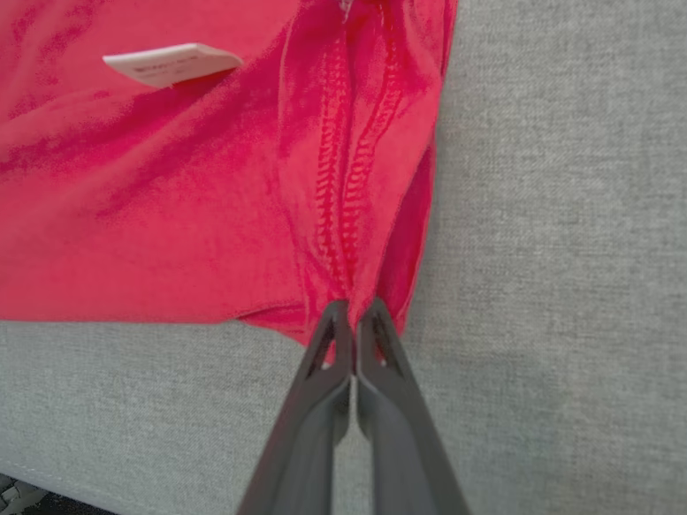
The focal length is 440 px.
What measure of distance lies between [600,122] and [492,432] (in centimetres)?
8.9

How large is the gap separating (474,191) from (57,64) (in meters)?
0.19

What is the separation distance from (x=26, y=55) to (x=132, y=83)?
0.239 feet

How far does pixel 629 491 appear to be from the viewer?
104mm

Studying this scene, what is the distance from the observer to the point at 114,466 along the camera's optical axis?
0.518ft

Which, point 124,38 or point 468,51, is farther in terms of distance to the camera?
point 124,38

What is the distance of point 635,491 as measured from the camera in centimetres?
10.4

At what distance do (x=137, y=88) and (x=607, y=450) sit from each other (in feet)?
0.64

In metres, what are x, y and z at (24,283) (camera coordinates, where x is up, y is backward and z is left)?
(-0.011, -0.179, 0.132)

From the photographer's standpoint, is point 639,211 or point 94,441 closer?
point 639,211

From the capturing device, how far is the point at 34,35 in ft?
0.65

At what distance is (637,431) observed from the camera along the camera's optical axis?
0.10 meters

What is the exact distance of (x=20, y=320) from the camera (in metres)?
0.18

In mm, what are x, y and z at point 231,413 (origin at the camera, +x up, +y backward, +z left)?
(-53, -147, 38)

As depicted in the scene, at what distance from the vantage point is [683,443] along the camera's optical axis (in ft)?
0.33

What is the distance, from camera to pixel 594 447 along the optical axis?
0.11m

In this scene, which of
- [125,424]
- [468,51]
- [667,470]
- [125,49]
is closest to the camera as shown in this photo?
[667,470]

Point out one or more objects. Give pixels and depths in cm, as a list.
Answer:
- white label (170,64): 15.4 cm
